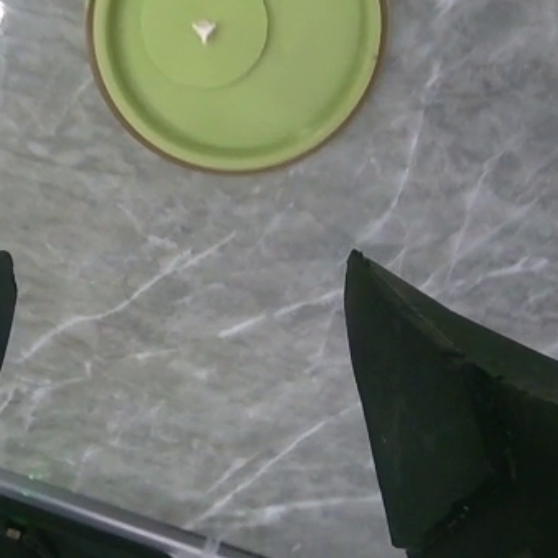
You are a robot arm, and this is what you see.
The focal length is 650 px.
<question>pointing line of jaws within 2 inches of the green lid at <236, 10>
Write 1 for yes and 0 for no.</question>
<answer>1</answer>
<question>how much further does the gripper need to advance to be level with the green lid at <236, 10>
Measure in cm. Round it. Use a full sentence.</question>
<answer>Along where the gripper points, the separation between its tips and the green lid at <236, 10> is 12 centimetres.</answer>
